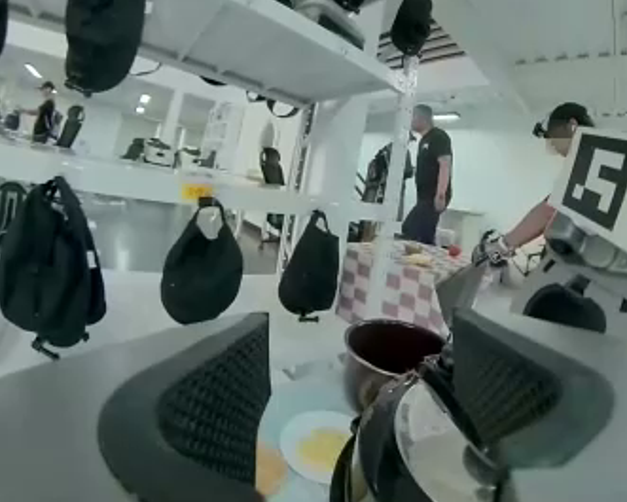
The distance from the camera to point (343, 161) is 126.0 centimetres.
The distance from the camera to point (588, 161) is 12.2 centimetres.
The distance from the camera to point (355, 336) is 60.6 centimetres.
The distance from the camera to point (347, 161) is 127.4 centimetres.
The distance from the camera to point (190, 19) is 56.5 centimetres.
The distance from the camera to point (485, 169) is 365.8 centimetres.
